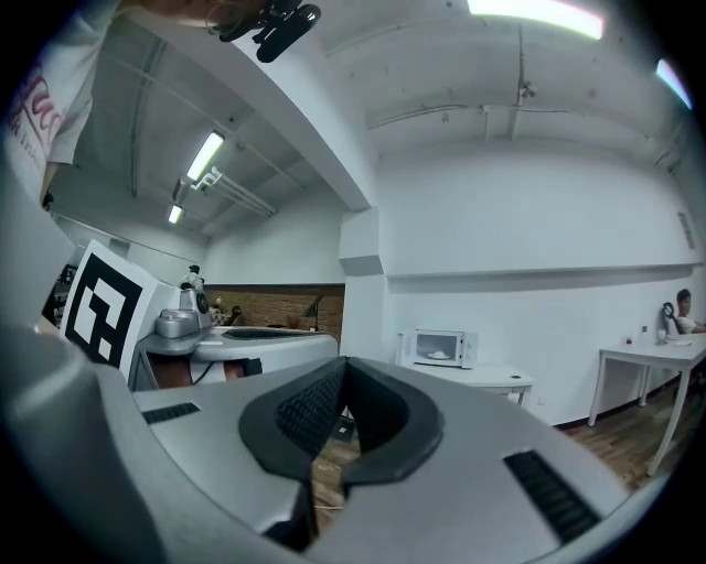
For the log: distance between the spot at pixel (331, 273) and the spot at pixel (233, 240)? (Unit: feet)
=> 10.3
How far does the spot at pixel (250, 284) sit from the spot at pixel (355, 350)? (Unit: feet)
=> 7.3
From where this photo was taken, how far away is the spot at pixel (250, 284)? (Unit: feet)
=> 8.7
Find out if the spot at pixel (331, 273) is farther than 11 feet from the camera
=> No
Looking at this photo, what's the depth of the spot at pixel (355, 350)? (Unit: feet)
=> 4.8
